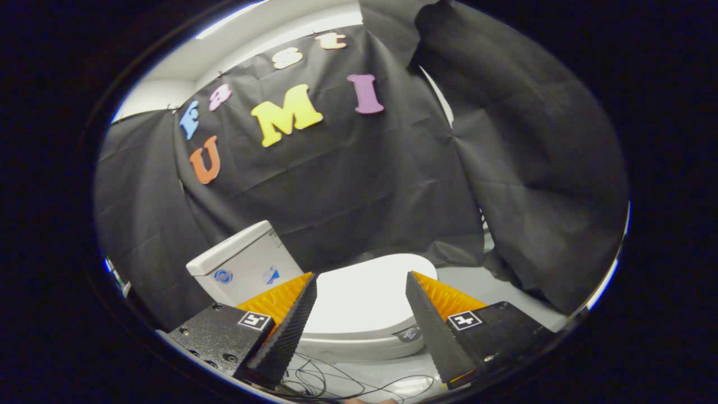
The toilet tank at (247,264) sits 43.3 cm from the camera.
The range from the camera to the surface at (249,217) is 109.1 cm.
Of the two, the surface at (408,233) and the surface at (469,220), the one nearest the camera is the surface at (469,220).
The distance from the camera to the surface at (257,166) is 97.9 cm.
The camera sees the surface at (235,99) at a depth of 78.5 cm.
